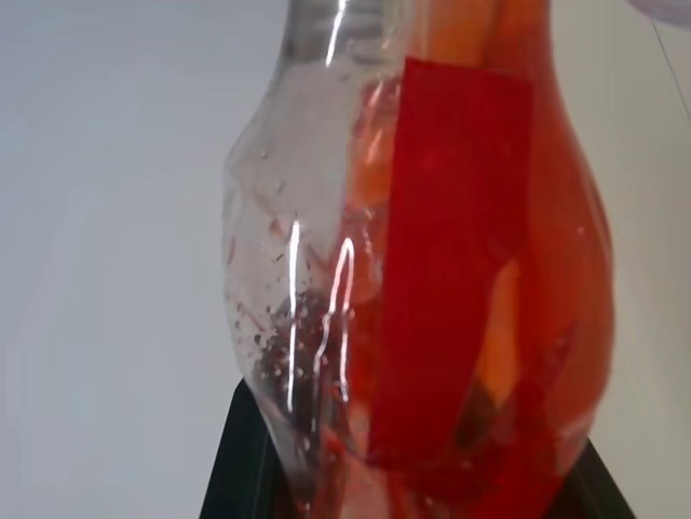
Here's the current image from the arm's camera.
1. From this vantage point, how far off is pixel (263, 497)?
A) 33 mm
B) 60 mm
B
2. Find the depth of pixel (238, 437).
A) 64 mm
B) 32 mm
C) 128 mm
A
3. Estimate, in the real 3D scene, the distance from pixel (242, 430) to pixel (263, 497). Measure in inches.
0.4 in
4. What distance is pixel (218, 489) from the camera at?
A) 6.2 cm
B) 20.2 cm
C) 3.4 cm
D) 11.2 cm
A
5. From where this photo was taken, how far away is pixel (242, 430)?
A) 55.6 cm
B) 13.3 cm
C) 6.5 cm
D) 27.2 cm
C
